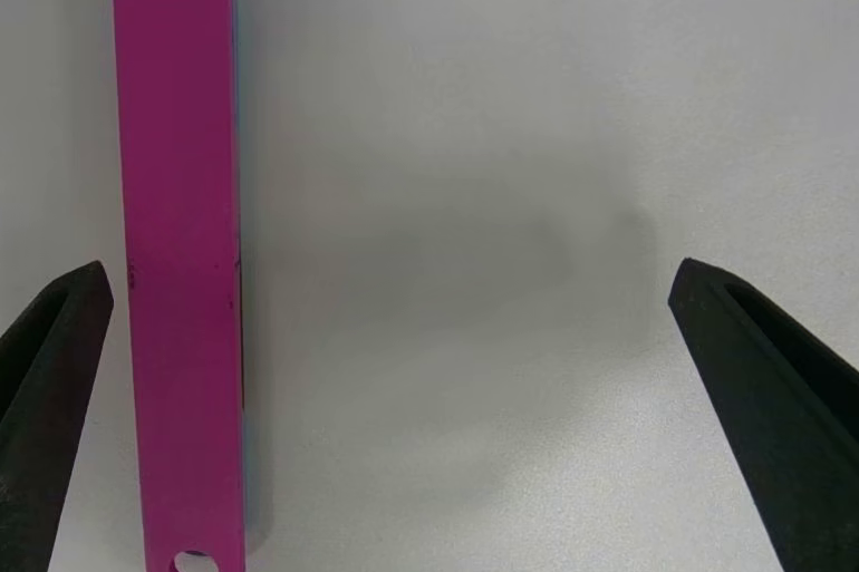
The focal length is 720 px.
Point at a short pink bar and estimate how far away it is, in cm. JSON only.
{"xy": [182, 262], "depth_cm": 12.8}
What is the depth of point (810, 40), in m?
0.131
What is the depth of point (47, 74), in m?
0.137
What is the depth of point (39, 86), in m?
0.137
